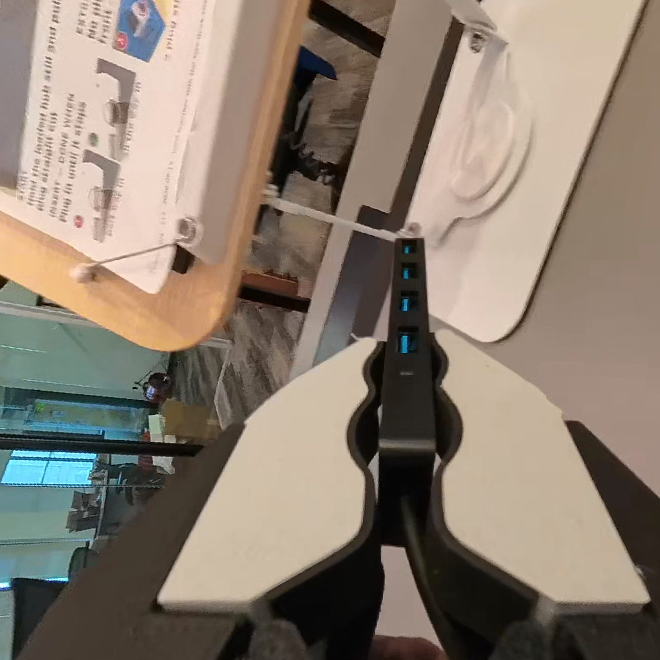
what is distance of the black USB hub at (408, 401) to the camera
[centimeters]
About 9.4 cm.
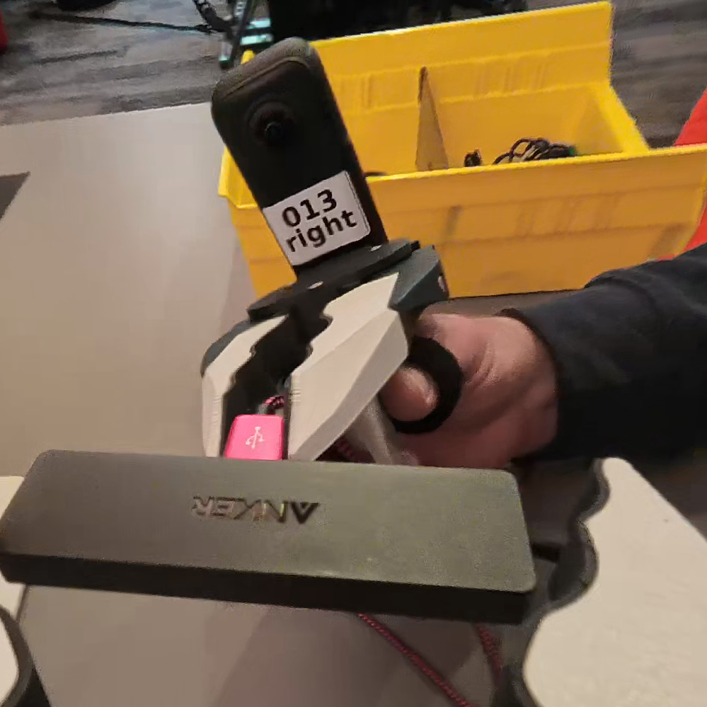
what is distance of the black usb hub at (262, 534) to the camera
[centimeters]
About 10.6 cm.
